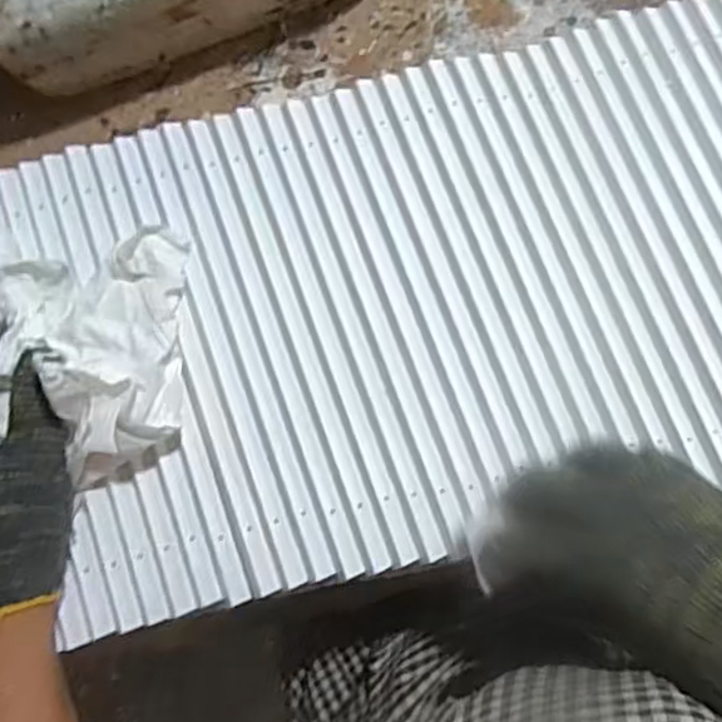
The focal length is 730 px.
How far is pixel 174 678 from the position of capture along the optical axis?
1.333m

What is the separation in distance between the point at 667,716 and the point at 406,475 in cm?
18.7

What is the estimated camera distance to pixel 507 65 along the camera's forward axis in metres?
0.442

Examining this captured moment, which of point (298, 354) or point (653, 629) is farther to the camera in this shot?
point (298, 354)

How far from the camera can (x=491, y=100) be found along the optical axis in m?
0.441

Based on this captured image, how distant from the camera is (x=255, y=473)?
44.5cm

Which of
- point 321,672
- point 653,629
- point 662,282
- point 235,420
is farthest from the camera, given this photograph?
point 321,672

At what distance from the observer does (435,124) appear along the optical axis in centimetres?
44.7

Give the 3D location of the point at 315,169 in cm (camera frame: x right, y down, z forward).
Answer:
(-2.8, -12.1, 46.1)

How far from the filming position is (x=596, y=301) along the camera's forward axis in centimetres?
41.5

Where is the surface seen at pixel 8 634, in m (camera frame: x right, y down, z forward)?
(-0.171, 0.133, 0.407)

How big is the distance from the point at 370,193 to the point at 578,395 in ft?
0.579

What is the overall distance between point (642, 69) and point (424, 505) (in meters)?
0.297

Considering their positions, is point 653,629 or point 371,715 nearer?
point 653,629

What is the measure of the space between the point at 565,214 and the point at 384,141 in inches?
4.85

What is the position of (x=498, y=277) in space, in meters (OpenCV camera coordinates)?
(0.082, -0.050, 0.428)

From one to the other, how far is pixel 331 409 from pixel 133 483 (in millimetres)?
121

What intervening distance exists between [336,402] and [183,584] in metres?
0.130

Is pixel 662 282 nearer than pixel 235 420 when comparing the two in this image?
Yes

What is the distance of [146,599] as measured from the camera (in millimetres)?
448

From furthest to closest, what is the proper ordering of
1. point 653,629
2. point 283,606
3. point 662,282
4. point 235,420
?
1. point 283,606
2. point 235,420
3. point 662,282
4. point 653,629

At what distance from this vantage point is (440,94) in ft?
1.467

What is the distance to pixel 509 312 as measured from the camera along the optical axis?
0.425 meters
